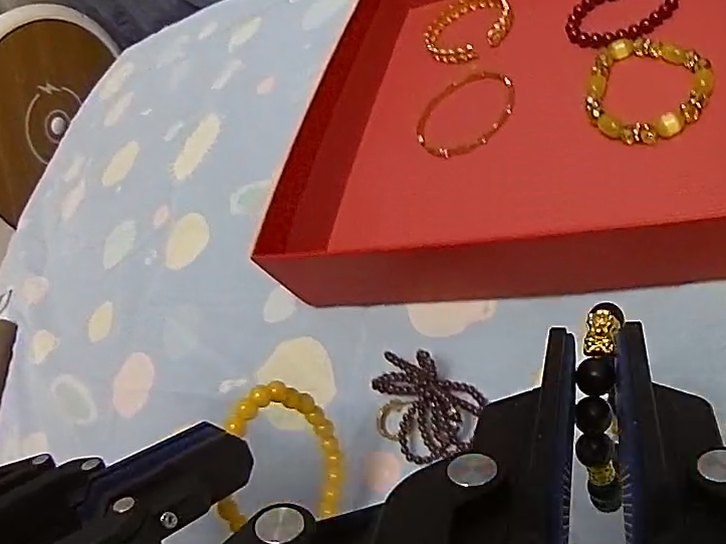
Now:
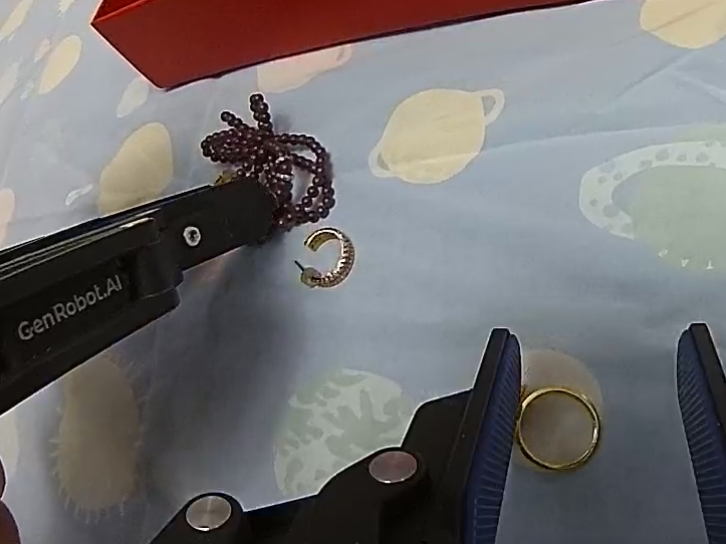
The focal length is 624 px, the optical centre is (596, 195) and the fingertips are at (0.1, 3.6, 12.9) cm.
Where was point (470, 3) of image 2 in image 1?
[596, 282]
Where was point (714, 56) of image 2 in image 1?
out of view
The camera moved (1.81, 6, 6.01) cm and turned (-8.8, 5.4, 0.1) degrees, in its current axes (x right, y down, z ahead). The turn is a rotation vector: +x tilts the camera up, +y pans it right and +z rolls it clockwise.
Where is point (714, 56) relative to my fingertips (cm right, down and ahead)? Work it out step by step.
Same point in image 1: out of view, so can't triangulate
Depth by eye ≈ 17.7 cm
Right of the camera ≈ 3.4 cm
Down from the camera ≈ -4.1 cm
From the fingertips = (right, down, depth) - fingertips = (3.4, -4.1, 17.7) - (0.1, 3.6, 12.9) = (3.3, -7.7, 4.8) cm
Is that point where the fingertips would close? no
